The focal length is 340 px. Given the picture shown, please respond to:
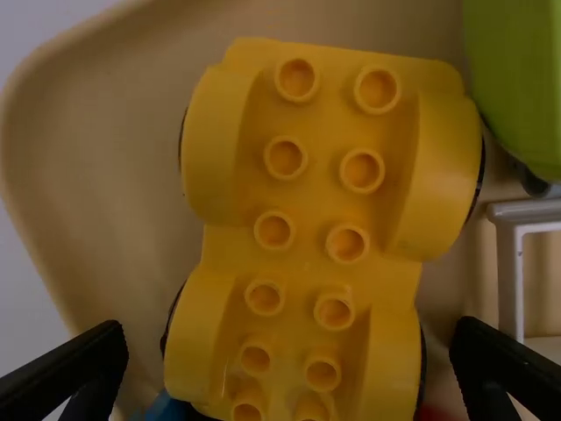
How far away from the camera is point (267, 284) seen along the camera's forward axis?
7.9cm

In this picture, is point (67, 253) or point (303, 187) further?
point (67, 253)

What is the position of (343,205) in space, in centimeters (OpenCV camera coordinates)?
(1.2, -0.2, 7.4)

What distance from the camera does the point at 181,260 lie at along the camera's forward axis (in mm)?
106

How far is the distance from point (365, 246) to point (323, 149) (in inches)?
0.88

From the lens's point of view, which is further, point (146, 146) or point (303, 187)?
point (146, 146)

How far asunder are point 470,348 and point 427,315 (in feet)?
0.048

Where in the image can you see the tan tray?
(105, 167)

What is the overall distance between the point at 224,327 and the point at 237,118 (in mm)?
48

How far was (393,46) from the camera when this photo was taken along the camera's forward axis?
0.281ft

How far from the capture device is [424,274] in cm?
9.5

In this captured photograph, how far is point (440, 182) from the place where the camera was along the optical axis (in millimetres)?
64

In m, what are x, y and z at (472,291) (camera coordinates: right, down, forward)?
(0.052, 0.022, 0.095)

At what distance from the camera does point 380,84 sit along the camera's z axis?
0.068 metres

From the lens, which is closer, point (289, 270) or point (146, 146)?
point (289, 270)

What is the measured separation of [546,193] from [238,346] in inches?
3.25

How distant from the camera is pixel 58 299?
0.107 m

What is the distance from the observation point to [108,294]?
0.112 metres
